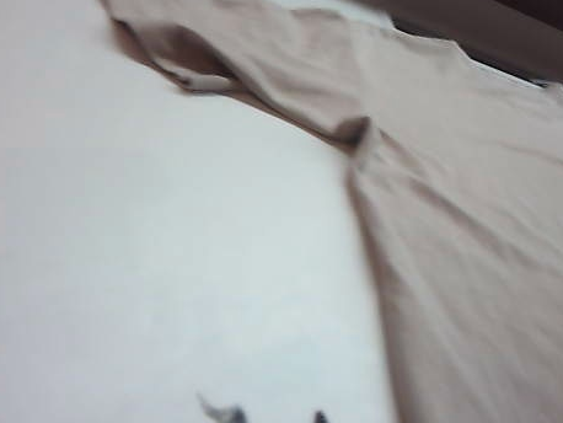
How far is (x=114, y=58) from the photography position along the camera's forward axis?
1.261 feet

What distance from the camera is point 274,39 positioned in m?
0.501

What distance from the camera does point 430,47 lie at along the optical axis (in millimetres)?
640

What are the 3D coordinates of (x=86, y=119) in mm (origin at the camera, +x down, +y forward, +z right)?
(-52, 328, -110)

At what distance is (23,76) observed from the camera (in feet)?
1.104

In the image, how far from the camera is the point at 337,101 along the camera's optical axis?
0.455 m

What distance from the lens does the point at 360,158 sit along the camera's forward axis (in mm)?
397

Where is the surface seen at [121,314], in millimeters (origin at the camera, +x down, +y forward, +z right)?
(43, 242, -67)

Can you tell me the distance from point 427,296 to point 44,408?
0.202 meters

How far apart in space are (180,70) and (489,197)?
0.824 feet

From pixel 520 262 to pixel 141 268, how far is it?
0.258 meters

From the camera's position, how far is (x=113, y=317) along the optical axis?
0.240 metres

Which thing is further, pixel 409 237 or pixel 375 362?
pixel 409 237

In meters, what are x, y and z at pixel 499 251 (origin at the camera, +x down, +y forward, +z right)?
(0.028, 0.379, 0.152)

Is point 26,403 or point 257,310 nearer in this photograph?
point 26,403

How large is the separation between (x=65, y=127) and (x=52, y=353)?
0.143 meters

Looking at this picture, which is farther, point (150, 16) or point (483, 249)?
point (150, 16)

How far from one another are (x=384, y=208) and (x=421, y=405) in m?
0.142

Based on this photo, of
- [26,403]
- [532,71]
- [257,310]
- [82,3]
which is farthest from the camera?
[532,71]

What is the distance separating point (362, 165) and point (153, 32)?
17.9 centimetres

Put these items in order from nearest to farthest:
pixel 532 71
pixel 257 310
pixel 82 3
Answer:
pixel 257 310
pixel 82 3
pixel 532 71

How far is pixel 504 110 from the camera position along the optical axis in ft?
1.903

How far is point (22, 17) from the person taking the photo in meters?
0.381
